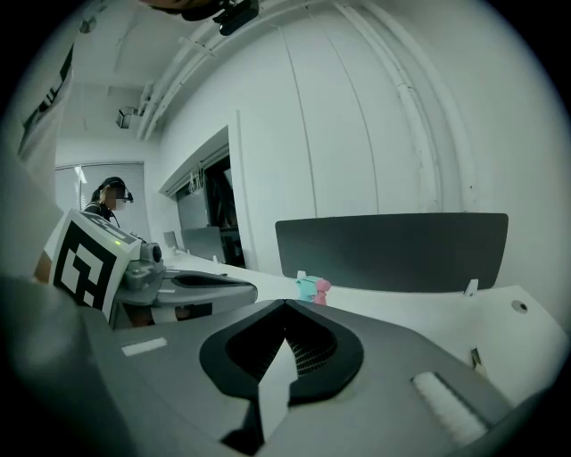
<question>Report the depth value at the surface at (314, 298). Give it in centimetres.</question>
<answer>about 16.9 cm</answer>
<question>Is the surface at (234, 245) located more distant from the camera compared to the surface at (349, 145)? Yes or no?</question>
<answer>yes</answer>
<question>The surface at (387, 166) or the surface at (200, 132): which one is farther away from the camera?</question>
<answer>the surface at (200, 132)</answer>
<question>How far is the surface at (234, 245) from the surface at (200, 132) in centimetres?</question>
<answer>about 132.2 cm</answer>
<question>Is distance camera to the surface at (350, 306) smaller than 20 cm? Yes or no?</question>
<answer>no</answer>
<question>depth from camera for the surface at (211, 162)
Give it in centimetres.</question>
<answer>about 125.9 cm</answer>
